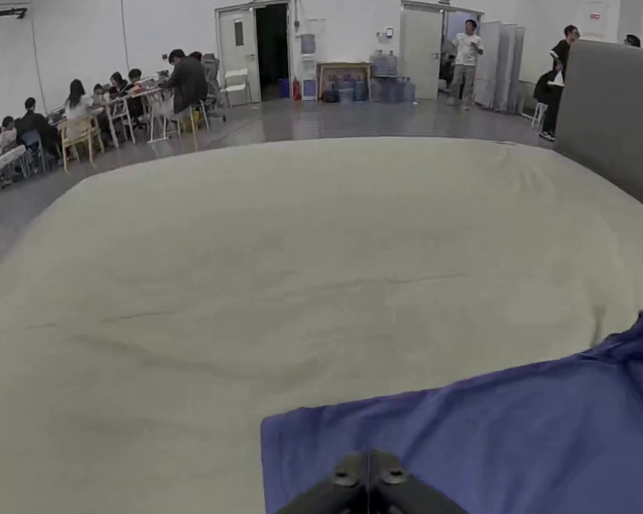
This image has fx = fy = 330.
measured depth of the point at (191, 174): 0.98 metres
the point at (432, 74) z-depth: 6.17 metres
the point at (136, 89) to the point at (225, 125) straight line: 1.46 metres
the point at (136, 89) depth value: 3.99 metres
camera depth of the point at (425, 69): 6.11 metres
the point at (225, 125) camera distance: 4.53 metres
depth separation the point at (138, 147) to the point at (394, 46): 1.68 metres
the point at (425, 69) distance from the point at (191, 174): 6.78 metres
